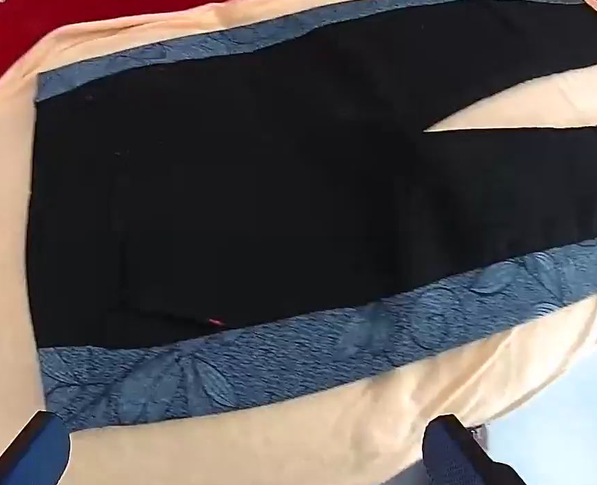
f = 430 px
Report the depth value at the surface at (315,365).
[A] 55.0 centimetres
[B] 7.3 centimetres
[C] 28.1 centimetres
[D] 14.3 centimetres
C
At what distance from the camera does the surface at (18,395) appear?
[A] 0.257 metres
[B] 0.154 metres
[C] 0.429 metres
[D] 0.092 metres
A
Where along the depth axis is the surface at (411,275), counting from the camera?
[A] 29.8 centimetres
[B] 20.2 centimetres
A
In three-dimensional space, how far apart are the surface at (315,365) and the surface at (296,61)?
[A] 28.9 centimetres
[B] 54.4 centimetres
A
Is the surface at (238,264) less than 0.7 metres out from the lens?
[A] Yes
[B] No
A
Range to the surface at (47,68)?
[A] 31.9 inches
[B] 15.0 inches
B
